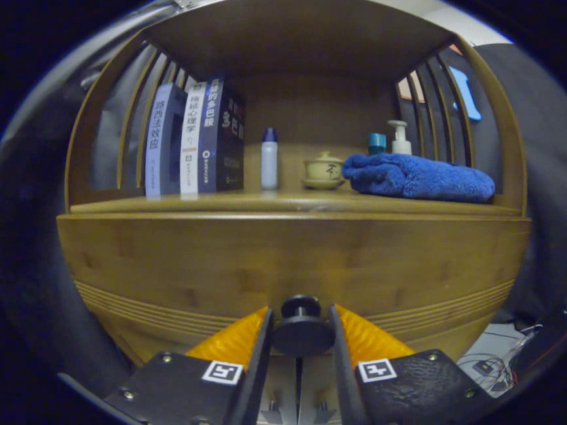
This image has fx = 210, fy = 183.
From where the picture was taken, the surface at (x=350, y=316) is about 11.8 centimeters away.
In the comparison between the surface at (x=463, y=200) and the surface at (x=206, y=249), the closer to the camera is the surface at (x=206, y=249).
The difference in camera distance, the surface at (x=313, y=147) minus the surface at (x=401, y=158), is 29.2 centimeters.
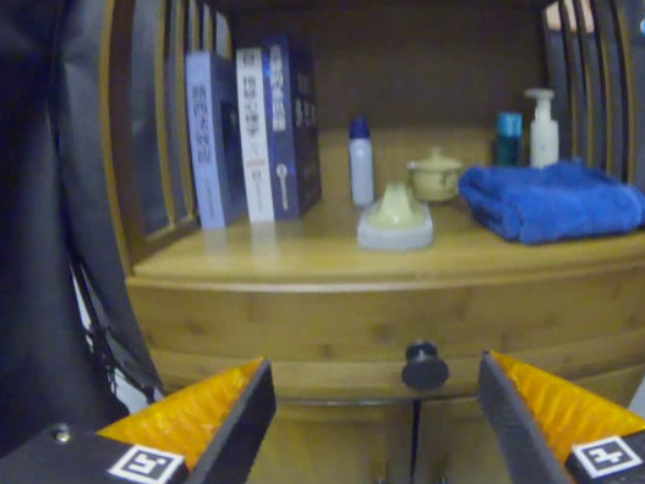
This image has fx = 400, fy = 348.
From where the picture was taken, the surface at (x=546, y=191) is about 36.2 centimeters away.
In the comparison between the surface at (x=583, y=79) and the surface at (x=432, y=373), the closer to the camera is the surface at (x=432, y=373).
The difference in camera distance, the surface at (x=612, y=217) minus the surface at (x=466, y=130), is -27.8 centimeters.
